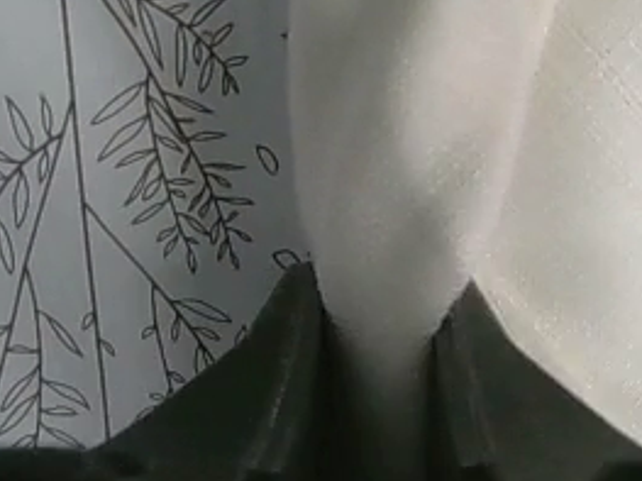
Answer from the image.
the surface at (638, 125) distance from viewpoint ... 15.1cm
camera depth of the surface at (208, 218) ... 15.1cm
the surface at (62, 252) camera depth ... 15.1cm
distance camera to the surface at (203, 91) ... 14.5cm
